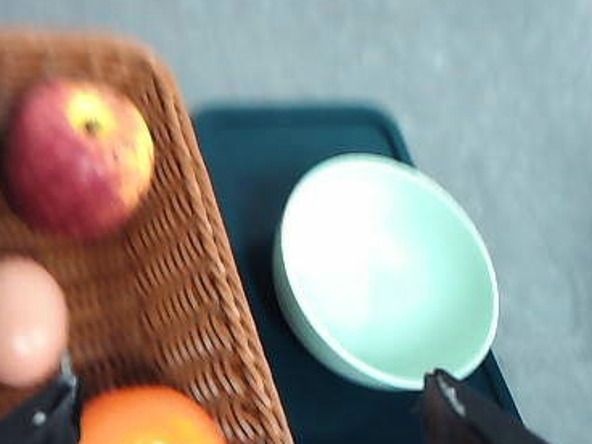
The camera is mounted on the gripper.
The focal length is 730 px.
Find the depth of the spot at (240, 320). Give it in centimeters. ~34.9 cm.
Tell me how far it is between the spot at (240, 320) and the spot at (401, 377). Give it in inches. ~3.6 in.
